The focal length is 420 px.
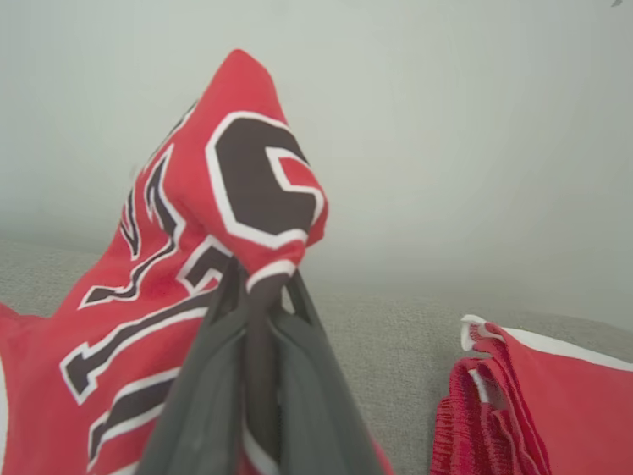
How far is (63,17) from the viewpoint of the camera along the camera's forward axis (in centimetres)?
33.2

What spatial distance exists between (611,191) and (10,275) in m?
0.506

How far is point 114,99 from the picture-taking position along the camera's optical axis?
1.215 feet

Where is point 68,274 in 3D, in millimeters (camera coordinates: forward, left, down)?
(292, 184, 27)

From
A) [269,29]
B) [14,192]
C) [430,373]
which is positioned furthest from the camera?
[14,192]

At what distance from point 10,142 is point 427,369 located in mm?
447

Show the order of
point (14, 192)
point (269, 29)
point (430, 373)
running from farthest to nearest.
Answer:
point (14, 192) > point (269, 29) > point (430, 373)

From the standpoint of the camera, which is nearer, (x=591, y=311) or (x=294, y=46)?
(x=294, y=46)

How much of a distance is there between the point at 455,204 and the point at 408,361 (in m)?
0.202

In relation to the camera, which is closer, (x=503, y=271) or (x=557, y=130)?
(x=557, y=130)

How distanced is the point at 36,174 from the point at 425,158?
1.310 ft

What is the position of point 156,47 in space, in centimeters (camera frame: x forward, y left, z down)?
(34.4, 13.6, -16.1)

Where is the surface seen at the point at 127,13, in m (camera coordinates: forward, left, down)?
(0.329, 0.154, -0.184)

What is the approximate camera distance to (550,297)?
472 mm

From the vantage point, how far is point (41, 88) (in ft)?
1.206

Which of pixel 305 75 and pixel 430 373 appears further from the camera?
pixel 305 75

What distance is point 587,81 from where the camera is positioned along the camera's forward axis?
0.345m

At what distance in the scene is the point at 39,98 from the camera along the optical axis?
14.67 inches

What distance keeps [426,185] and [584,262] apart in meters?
0.189

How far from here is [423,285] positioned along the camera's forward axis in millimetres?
475

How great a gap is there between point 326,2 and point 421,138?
0.449ft

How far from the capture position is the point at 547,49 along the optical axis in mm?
334

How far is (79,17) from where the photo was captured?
33.2 cm
